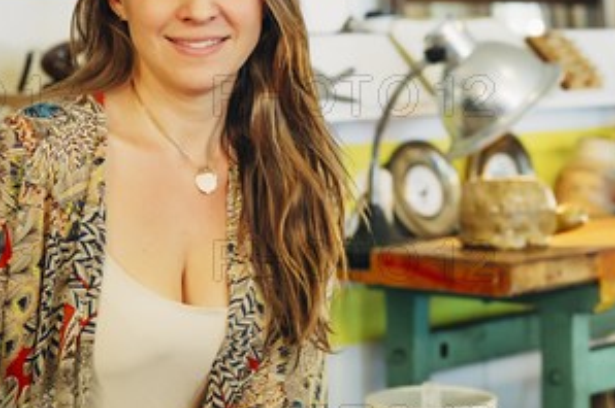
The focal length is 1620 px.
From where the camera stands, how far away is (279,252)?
2.25m

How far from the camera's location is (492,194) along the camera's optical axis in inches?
123

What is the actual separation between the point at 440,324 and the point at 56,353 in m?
1.83

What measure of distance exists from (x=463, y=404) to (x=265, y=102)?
1.01 metres

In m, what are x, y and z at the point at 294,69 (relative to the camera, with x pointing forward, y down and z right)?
(2.32, -0.19, -0.02)

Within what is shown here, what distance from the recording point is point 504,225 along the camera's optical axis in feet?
10.2

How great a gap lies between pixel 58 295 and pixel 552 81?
1372 mm

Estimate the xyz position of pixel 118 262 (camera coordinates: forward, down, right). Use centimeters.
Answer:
(217, 8, -25)

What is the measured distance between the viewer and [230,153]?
7.69 feet

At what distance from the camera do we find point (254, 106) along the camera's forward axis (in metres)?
2.33

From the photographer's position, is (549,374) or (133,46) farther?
(549,374)

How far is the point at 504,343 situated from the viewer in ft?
12.1

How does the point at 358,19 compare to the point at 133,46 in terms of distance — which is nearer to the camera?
the point at 133,46

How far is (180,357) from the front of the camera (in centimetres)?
219

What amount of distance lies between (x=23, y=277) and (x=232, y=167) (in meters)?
0.39

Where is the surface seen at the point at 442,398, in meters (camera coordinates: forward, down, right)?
(3.13, 0.38, 0.26)

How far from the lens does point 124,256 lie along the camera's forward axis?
2.18 metres

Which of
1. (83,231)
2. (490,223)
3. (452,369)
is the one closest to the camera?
(83,231)

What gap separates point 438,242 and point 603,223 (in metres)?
0.50

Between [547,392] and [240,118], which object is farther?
[547,392]

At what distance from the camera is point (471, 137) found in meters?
3.13

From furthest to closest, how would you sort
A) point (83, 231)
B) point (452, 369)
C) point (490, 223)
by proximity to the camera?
point (452, 369), point (490, 223), point (83, 231)

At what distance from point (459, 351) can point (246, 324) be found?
4.57ft
